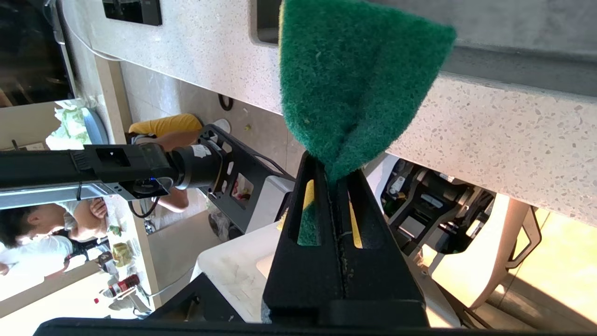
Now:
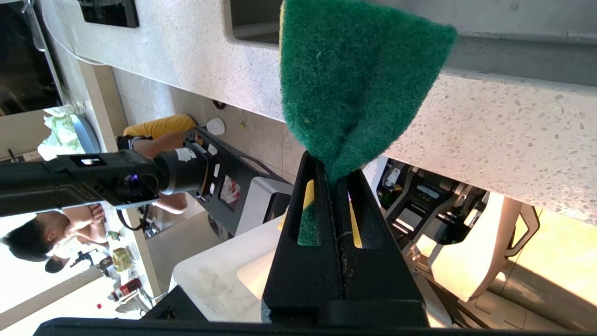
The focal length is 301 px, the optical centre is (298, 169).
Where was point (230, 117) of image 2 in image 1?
[236, 119]
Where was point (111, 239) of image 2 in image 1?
[112, 234]
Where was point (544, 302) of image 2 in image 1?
[542, 317]
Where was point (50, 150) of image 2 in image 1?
[58, 142]
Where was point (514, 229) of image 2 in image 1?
[515, 241]
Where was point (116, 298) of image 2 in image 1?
[114, 294]
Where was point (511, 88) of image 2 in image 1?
[532, 98]
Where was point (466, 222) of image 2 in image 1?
[468, 232]
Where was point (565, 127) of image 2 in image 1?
[583, 136]
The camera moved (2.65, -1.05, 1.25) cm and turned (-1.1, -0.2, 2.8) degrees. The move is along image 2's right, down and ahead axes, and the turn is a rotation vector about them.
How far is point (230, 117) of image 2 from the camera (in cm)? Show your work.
In image 1: (236, 119)
Lens distortion: small
With the camera's turn undone = (236, 119) rotated by (1.1, 0.2, -2.8) degrees = (234, 116)
Disparity in x = 234 - 230 = 4 px, too small to triangulate
Depth ≈ 200.1 cm
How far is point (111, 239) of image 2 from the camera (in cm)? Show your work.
In image 1: (112, 234)
Lens distortion: small
With the camera's turn undone = (112, 234) rotated by (1.1, 0.2, -2.8) degrees = (117, 237)
Disparity in x = 117 - 111 = 6 px, too small to triangulate
Depth ≈ 157.7 cm
